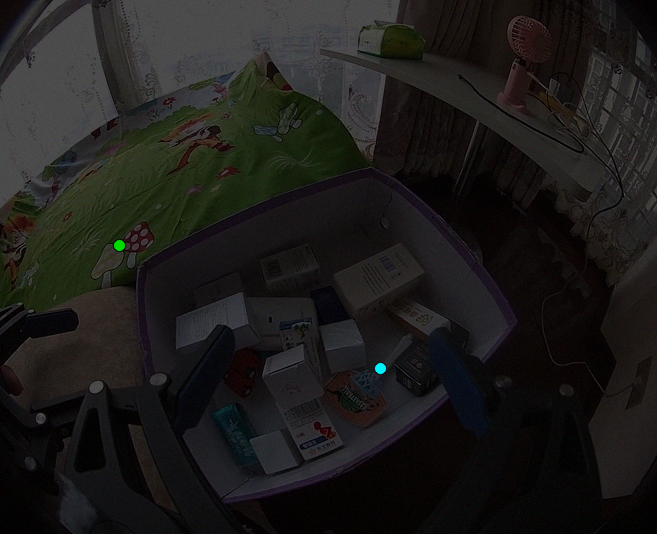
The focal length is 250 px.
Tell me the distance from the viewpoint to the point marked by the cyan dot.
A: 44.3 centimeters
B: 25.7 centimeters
B
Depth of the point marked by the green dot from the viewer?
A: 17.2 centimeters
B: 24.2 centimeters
B
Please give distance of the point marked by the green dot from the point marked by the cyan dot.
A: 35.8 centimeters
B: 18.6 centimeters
A
